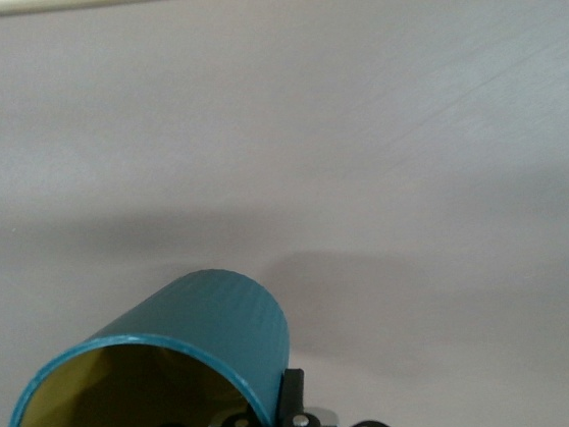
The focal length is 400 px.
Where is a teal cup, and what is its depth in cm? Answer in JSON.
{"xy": [133, 384], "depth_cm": 19.3}
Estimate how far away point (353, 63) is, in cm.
24.7
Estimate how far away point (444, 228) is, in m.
0.263
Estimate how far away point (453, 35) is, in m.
0.238
